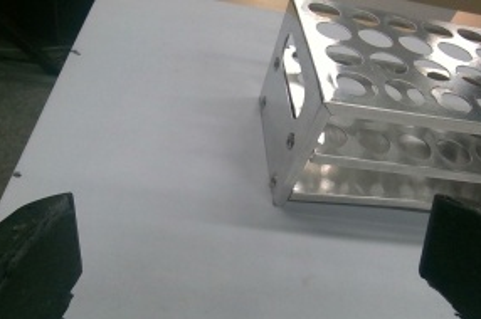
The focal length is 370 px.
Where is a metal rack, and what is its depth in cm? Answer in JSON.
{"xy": [416, 106], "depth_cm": 16.0}
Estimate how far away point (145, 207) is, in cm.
19.3
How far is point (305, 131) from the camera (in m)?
0.170
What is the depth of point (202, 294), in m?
0.168
